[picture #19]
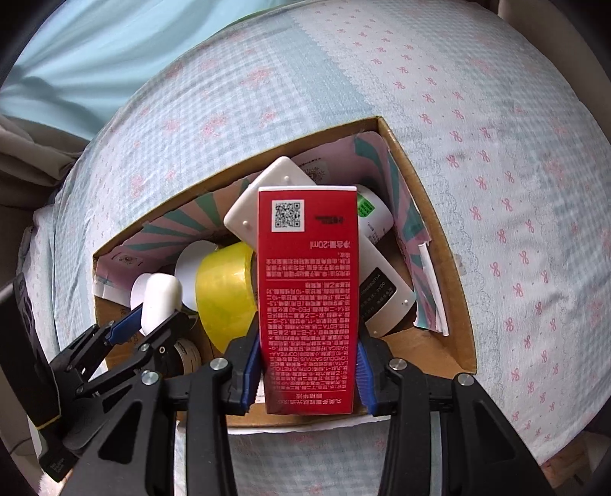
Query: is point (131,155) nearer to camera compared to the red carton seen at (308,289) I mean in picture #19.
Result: No.
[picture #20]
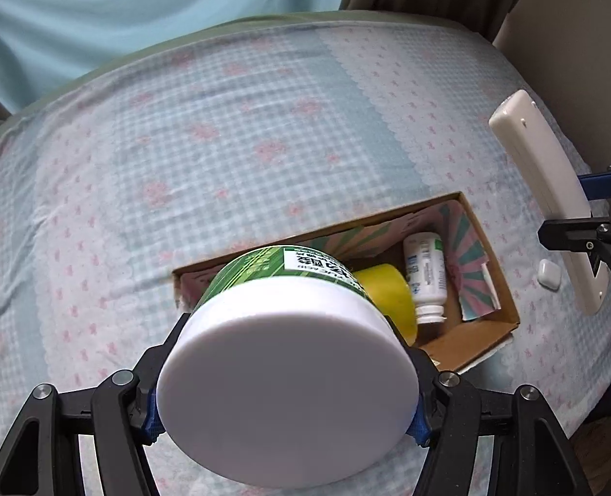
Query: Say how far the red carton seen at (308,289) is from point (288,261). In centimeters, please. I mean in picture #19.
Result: 1.4 cm.
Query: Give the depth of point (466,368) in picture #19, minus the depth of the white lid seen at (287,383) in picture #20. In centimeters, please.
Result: 3.8 cm.
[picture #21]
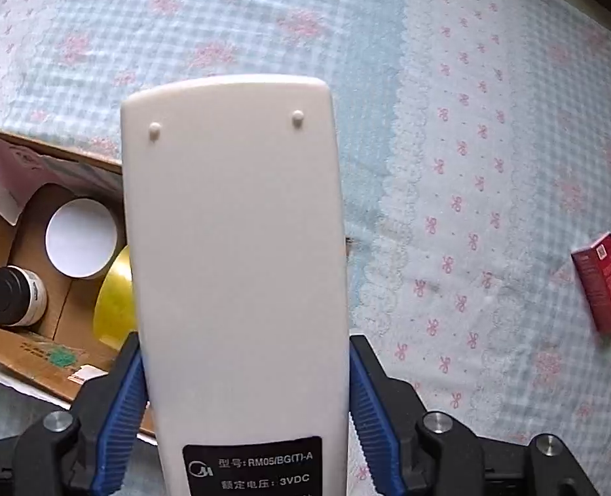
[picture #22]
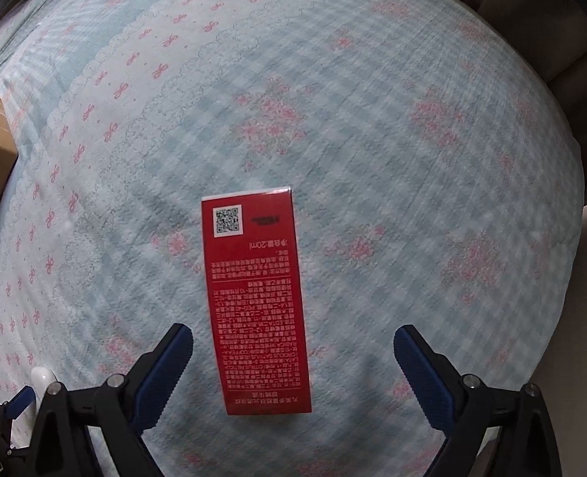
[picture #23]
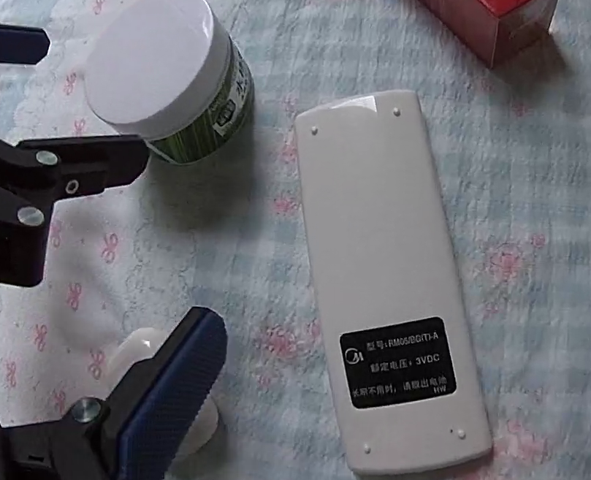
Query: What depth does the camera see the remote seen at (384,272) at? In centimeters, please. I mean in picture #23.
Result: 17.0 cm.
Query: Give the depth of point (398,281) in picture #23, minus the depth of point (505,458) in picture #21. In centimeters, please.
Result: 9.6 cm.
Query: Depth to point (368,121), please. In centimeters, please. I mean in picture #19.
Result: 12.6 cm.
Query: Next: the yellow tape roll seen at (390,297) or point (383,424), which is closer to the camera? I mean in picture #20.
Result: Point (383,424).
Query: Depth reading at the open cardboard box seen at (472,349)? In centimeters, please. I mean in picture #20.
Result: 26.2 cm.
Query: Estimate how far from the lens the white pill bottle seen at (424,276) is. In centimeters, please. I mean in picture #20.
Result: 32.6 cm.
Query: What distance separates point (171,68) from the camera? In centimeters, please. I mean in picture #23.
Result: 17.3 cm.
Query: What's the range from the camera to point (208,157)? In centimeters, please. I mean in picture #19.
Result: 27.5 cm.
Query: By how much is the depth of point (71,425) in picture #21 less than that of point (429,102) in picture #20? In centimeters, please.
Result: 42.4 cm.
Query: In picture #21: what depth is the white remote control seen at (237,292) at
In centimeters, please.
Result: 9.6 cm.
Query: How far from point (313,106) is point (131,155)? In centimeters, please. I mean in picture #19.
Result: 36.7 cm.
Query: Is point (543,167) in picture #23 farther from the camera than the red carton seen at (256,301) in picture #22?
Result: Yes.
